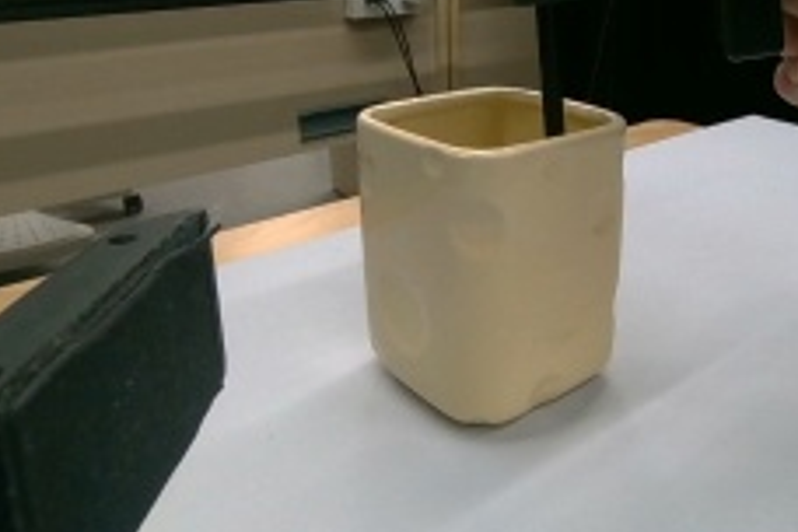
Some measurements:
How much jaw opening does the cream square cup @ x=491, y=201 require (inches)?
about 3.8 in

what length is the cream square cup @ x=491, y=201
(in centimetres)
about 13.7 cm

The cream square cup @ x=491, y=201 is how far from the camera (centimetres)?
about 24.4 cm

